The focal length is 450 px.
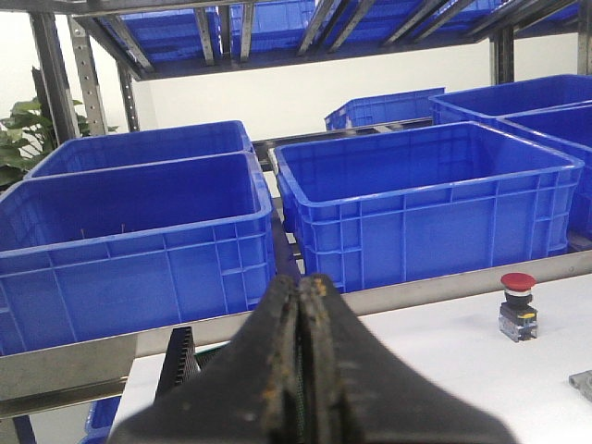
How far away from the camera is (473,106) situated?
4.139ft

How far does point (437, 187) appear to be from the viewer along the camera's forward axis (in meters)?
0.635

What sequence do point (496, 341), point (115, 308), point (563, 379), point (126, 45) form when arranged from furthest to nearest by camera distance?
point (126, 45) > point (115, 308) > point (496, 341) > point (563, 379)

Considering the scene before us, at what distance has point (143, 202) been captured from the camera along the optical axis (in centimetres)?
87.4

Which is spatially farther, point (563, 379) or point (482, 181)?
point (482, 181)

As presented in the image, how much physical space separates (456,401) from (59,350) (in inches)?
25.91

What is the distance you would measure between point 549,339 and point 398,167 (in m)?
0.459

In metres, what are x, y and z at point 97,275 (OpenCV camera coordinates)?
(-0.257, 0.095, 0.588)

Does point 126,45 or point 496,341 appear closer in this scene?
point 496,341

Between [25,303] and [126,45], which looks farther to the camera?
[126,45]

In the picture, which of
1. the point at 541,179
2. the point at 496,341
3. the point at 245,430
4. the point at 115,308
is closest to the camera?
the point at 245,430

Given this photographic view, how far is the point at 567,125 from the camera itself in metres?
0.992

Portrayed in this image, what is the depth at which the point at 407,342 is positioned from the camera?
1.945ft

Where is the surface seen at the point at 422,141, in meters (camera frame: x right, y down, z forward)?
(0.258, -0.124, 0.933)

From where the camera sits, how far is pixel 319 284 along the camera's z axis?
0.366 feet

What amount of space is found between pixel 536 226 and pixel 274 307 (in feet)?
2.289

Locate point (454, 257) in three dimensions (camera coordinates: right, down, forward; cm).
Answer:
(23.8, 8.5, 68.8)

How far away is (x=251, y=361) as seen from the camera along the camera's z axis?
7.6 centimetres

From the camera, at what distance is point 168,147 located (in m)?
1.138

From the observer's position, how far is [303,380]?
0.103m

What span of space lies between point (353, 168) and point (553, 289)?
0.411 metres

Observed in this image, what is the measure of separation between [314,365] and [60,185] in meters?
0.865

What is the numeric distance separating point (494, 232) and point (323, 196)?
0.349m
